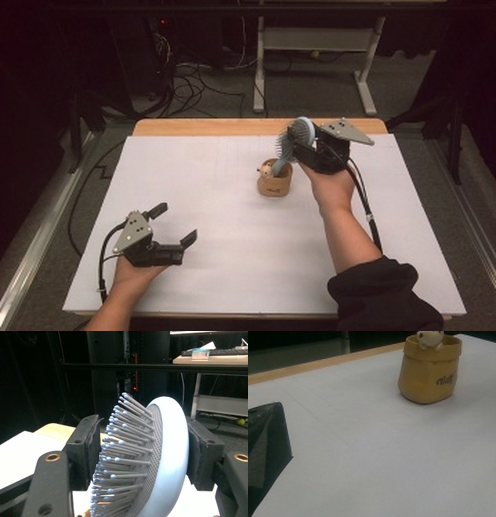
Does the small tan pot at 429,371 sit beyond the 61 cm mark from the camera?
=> no
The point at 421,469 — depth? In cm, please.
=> 21.4 cm
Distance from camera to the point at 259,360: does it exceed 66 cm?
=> yes
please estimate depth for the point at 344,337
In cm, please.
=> 183.3 cm
